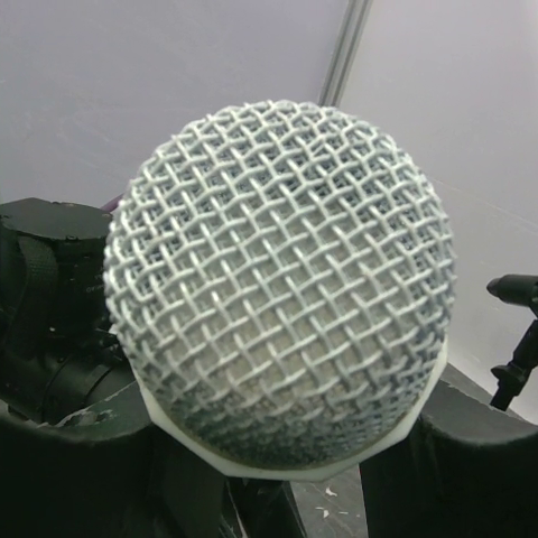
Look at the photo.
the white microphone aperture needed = 2.0 in
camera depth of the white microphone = 2.6 in
